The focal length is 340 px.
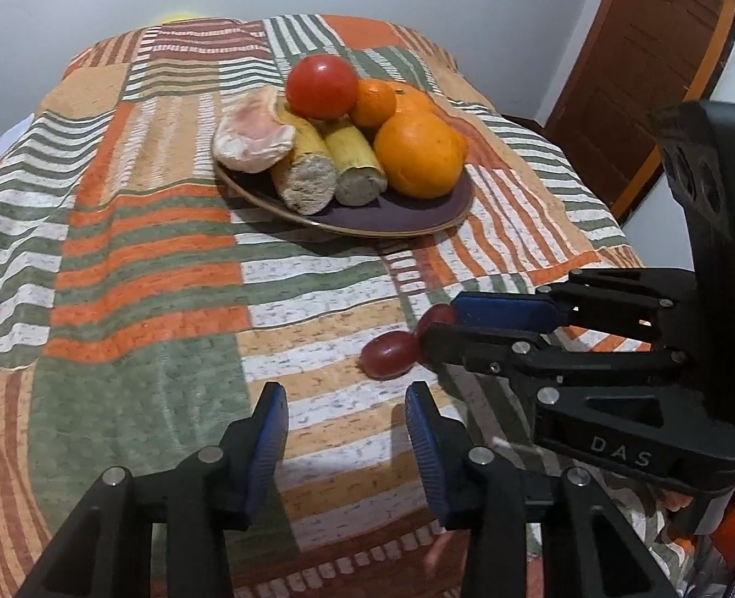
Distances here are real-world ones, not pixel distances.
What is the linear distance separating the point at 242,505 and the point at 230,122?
8.20 inches

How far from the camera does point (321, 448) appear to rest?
12.4cm

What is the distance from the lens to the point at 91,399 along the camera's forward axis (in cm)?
10.6

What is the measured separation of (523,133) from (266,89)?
32.8cm

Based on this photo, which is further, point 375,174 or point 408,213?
point 408,213

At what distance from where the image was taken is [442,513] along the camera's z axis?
0.06 m

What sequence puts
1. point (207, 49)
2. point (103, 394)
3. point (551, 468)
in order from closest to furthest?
point (103, 394) → point (551, 468) → point (207, 49)

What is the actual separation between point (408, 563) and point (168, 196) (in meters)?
0.23

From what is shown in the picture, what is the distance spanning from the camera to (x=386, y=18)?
1044mm

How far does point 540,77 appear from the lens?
60.73 inches

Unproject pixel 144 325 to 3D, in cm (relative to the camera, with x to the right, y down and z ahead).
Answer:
(-10.3, 1.2, 13.2)

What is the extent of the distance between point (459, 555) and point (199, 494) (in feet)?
0.35

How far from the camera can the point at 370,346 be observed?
0.15m

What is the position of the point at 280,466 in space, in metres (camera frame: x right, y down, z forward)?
(-0.033, 0.065, 0.116)

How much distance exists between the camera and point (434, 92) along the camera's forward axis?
0.39 meters

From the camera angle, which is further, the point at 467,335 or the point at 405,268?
the point at 405,268

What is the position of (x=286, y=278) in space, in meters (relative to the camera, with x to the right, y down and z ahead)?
(-0.041, -0.011, 0.169)

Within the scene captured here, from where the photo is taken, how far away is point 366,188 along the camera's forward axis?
0.20 m

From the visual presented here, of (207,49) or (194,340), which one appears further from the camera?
(207,49)

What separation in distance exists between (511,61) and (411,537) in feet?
6.77

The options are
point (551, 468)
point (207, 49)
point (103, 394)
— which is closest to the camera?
point (103, 394)

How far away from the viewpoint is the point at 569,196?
30.9 centimetres

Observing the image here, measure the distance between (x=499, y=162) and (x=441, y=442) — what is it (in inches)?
11.83
